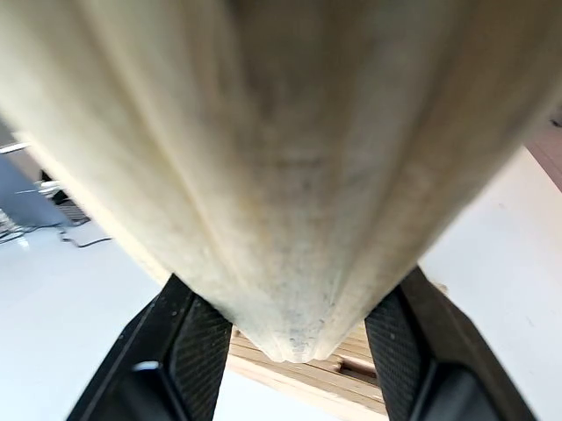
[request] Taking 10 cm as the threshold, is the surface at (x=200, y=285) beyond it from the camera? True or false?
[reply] False
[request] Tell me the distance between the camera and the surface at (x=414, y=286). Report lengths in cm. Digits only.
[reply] 6.4
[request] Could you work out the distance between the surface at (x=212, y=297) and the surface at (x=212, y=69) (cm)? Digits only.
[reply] 5.1
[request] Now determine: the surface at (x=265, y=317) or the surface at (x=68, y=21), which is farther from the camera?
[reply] surface at (x=265, y=317)
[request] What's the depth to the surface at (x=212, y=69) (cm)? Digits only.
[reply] 3.2
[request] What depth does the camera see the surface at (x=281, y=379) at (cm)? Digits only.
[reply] 21.4
